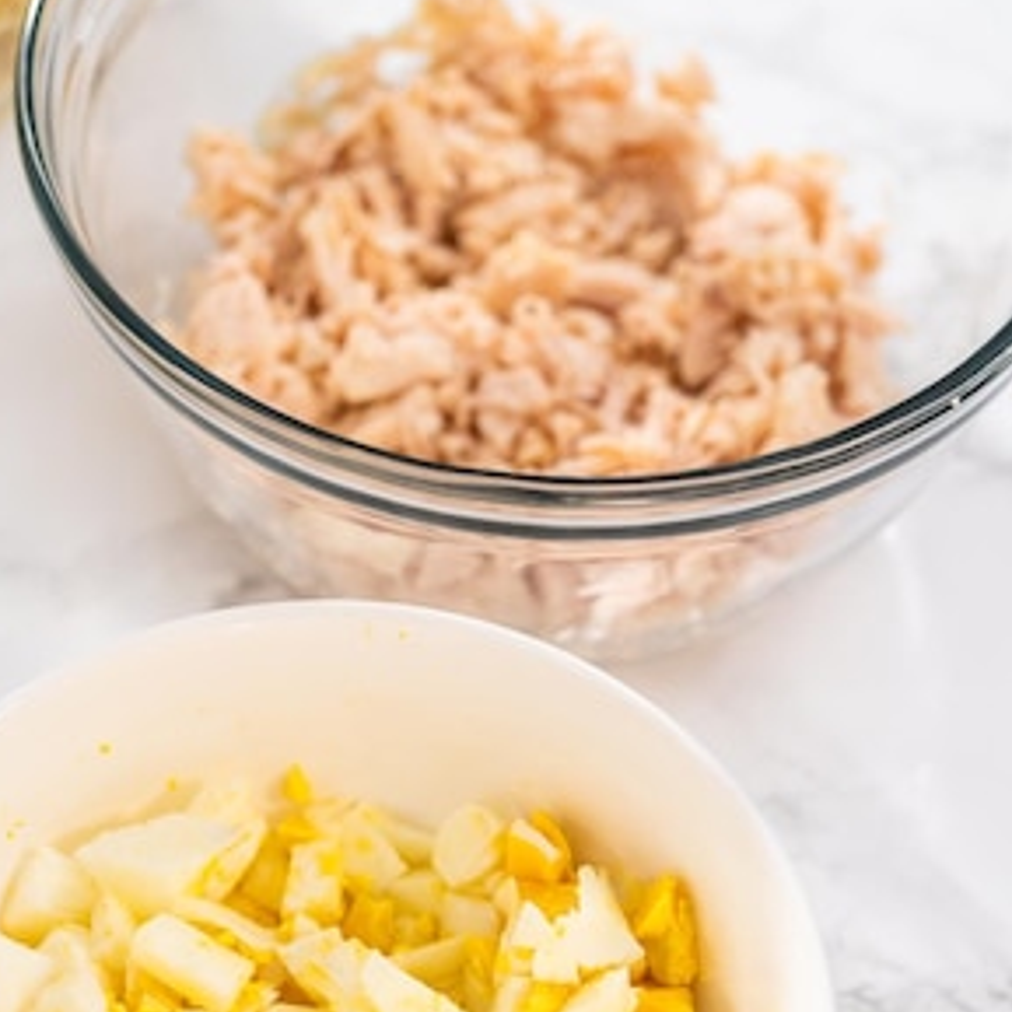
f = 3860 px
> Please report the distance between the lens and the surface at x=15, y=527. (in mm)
681 mm
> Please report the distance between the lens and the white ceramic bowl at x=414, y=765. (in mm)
617 mm
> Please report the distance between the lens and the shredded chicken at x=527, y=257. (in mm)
675 mm
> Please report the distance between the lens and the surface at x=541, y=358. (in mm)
668 mm
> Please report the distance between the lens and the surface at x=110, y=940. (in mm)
592 mm
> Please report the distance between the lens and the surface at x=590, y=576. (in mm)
631 mm
